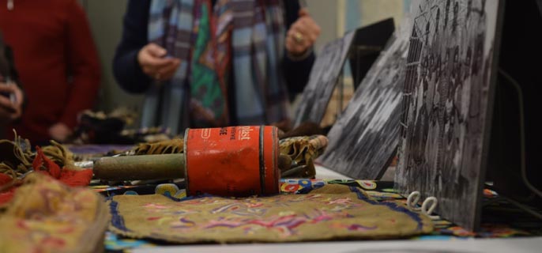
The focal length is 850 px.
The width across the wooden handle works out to 3.2 cm.
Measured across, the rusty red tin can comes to 8.8 cm.
